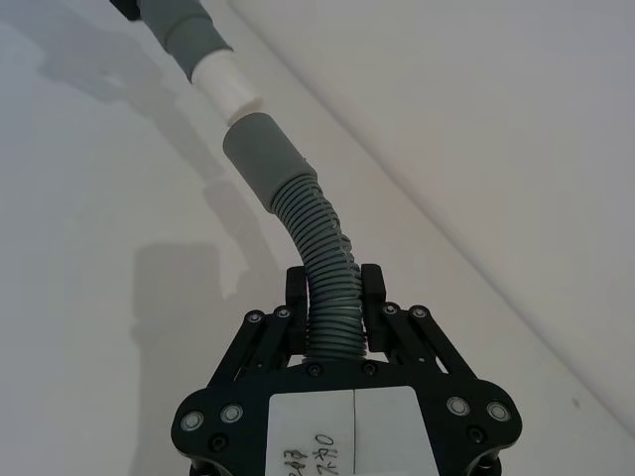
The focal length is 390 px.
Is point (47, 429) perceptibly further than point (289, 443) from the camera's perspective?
Yes

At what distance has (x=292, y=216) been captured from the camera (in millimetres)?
168

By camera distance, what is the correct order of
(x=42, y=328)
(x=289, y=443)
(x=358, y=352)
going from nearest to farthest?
(x=289, y=443) → (x=358, y=352) → (x=42, y=328)

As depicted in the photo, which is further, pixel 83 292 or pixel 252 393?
pixel 83 292

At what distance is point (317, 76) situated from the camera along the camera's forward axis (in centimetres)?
45.5

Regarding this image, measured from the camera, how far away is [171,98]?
36.8 centimetres

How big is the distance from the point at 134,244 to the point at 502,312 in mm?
330

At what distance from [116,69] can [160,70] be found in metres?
0.040

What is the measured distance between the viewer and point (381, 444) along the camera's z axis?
0.310 ft

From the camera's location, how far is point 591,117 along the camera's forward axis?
29.3cm

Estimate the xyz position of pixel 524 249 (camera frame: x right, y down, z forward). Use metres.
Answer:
(0.195, 0.011, 0.369)

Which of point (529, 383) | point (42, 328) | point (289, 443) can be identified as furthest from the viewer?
point (529, 383)

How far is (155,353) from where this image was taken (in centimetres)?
23.8

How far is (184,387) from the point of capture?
0.237 m

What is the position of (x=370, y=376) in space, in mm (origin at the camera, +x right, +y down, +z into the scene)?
(15, 40, 114)

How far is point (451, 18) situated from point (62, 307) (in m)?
0.366

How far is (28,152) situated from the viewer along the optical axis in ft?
0.928

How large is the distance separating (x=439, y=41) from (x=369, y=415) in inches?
13.50

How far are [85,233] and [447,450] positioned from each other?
0.262 m

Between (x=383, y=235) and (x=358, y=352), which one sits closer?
(x=358, y=352)

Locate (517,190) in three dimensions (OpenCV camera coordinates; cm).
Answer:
(18.0, -4.3, 35.3)

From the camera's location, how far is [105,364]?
0.225m

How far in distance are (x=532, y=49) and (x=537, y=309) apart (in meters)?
0.238
